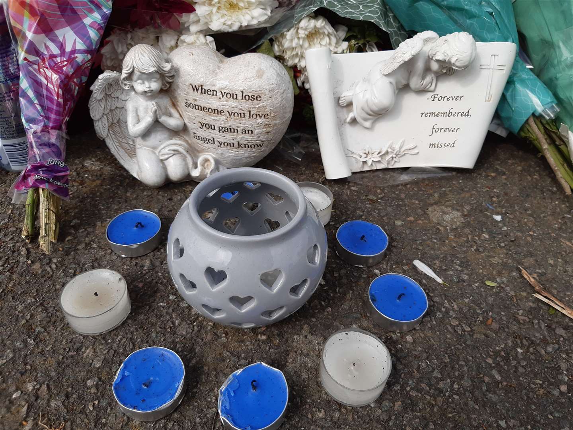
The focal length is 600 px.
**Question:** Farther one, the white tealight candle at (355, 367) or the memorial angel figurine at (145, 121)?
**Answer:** the memorial angel figurine

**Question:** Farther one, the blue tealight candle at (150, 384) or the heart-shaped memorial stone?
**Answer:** the heart-shaped memorial stone

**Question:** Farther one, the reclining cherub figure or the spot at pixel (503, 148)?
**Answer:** the spot at pixel (503, 148)

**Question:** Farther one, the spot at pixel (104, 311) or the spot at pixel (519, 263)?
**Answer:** the spot at pixel (519, 263)

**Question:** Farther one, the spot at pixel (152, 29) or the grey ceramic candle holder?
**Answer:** the spot at pixel (152, 29)

